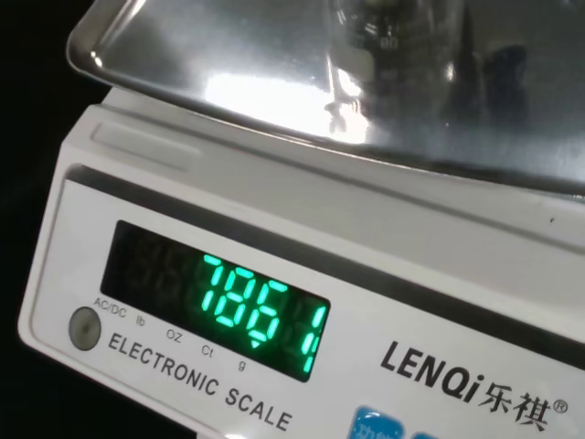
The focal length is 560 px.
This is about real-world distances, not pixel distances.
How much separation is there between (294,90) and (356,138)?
0.03 metres

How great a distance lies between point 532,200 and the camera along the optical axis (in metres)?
0.15

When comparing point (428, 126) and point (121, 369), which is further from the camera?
point (121, 369)

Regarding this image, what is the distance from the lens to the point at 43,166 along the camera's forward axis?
10.30 inches

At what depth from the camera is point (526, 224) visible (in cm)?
15.1

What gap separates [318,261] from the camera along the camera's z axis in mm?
160

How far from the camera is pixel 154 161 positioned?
0.18 metres

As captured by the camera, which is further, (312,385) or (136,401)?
(136,401)

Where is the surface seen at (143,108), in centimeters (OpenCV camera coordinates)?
(-5.2, -3.8, 19.2)

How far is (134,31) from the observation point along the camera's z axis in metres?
0.18

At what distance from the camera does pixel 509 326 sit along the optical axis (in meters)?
0.14

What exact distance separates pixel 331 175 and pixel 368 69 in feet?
0.11

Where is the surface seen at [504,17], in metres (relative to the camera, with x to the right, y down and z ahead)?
(0.060, -0.058, 0.162)

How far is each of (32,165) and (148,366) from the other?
134 mm

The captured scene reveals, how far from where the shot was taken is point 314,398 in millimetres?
160

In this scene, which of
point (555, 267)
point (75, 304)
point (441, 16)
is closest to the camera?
point (555, 267)

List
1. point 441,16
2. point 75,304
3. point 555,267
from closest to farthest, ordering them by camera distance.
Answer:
point 555,267 → point 441,16 → point 75,304

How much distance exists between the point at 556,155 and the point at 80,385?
0.580ft

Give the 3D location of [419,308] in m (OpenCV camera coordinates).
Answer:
(0.033, 0.024, 0.150)

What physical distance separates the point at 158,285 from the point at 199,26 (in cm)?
8.5

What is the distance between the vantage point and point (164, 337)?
17.8 centimetres

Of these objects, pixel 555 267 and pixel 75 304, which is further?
pixel 75 304

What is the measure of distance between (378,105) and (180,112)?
69 mm
